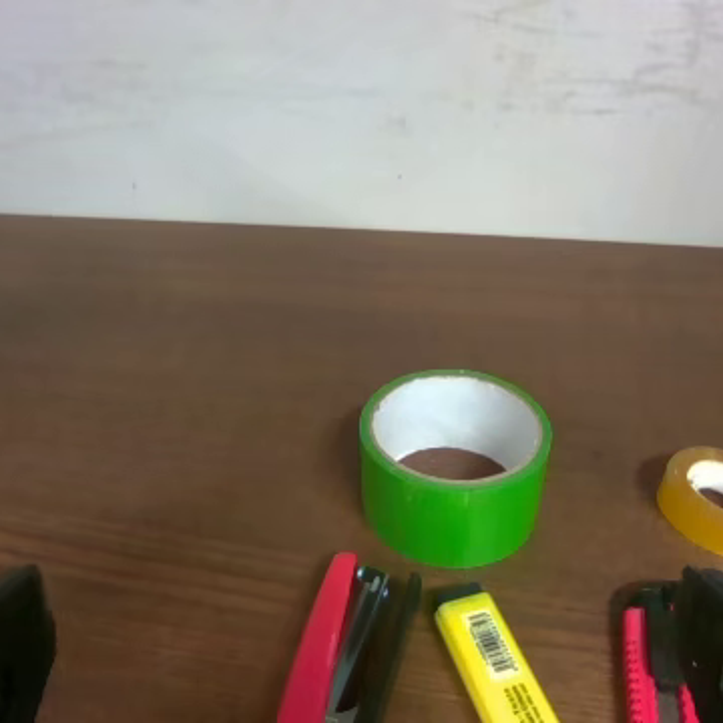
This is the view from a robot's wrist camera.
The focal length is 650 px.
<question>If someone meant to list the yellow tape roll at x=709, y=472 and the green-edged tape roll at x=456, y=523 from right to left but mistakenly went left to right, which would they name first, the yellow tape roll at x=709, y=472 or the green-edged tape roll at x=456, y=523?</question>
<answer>The green-edged tape roll.</answer>
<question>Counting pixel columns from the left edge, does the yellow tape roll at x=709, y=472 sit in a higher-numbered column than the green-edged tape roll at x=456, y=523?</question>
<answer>Yes.</answer>
